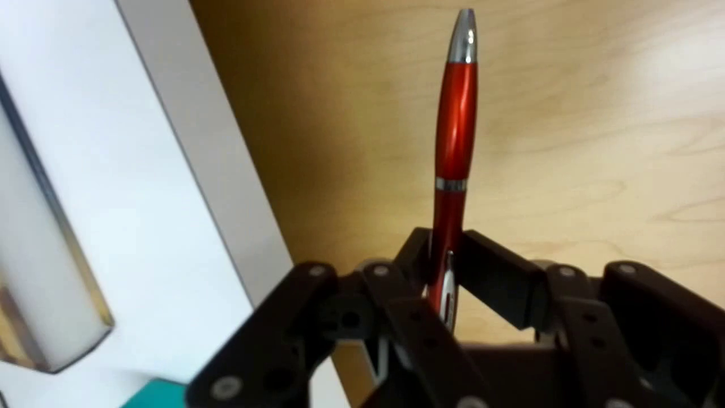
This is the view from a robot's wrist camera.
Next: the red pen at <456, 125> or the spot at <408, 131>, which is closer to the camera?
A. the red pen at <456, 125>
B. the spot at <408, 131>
A. the red pen at <456, 125>
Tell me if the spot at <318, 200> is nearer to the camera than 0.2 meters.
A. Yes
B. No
B. No
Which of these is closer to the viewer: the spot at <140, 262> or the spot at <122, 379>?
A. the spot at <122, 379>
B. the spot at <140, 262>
B. the spot at <140, 262>
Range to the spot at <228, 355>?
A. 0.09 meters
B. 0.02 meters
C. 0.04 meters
A. 0.09 meters
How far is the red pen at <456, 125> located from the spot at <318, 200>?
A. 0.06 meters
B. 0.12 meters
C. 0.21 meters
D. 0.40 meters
C. 0.21 meters
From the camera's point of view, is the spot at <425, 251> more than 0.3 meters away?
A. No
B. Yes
A. No
